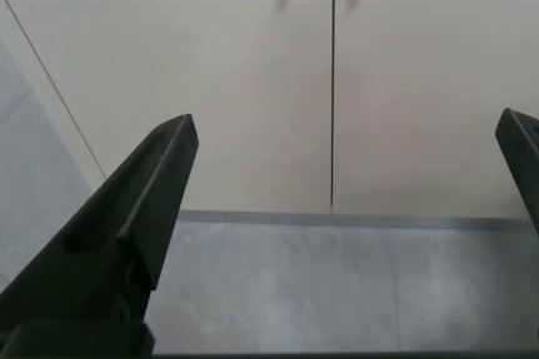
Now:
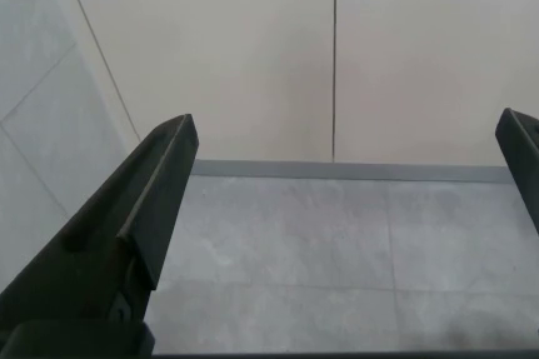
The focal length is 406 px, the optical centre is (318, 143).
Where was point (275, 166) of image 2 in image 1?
[267, 213]
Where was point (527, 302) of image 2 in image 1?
out of view
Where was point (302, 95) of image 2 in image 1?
[295, 146]
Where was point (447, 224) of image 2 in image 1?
[459, 283]
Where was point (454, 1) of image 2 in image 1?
[476, 48]
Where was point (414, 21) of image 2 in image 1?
[427, 70]
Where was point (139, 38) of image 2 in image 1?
[104, 84]
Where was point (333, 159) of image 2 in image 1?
[331, 210]
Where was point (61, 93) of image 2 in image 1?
[11, 150]
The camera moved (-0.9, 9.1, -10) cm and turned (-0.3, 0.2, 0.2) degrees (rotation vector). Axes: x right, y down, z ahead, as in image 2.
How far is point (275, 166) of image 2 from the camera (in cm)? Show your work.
Same point in image 1: (267, 213)
Lens distortion: small
With the camera's turn undone = (267, 213) rotated by (0.3, -0.2, -0.2) degrees = (266, 211)
Shift in y = 211 - 166 = 45 px
Pixels from centre = 211 - 143 = 68 px
Depth = (focal length * move down - pixels from centre * move ahead) / shift = (406 * 9.1 - 68 * (-10)) / 45 = (3694.6 - (-680)) / 45 = 4374.6 / 45 = 97.2 cm
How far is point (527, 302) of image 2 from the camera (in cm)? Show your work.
Same point in image 1: out of view, so can't triangulate
Estimated depth ≈ 75.6 cm
